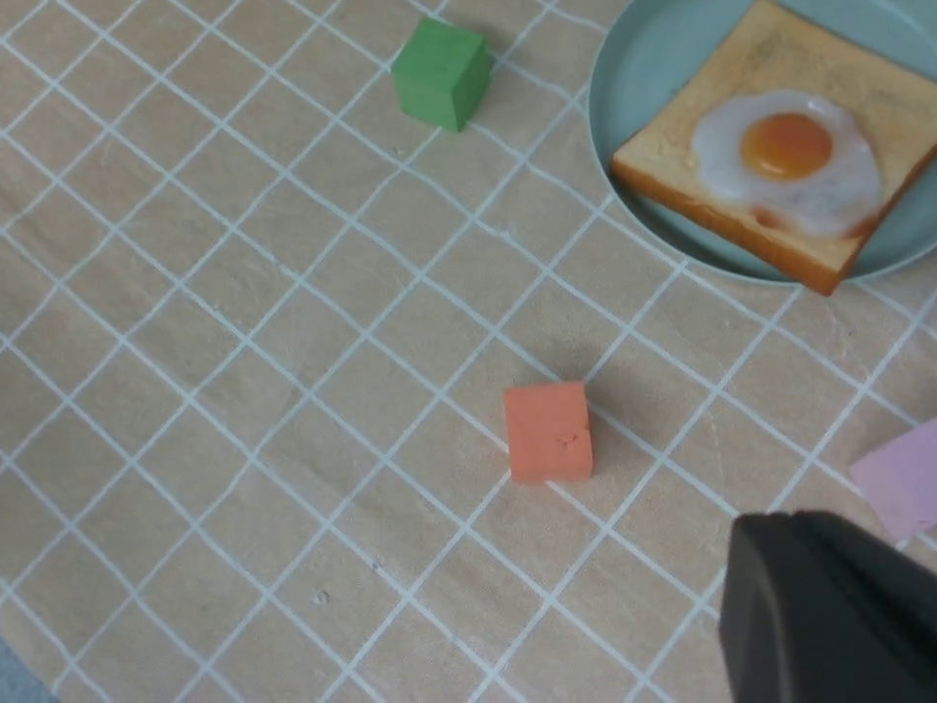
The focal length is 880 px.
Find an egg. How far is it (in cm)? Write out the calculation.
Pixel: (780, 144)
Endpoints: (692, 137), (878, 180)
Size in the image = √((878 - 692)² + (180 - 137)²) = 191 px
Real size ≈ 8.2 cm
Depth = focal length · real size / size in the image = 880 · 8.2 / 191 = 37.8 cm
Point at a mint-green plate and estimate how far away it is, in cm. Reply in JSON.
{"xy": [667, 32], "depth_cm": 45.7}
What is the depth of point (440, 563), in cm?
39.4
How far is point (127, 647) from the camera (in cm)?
39.9
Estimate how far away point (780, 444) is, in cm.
39.0
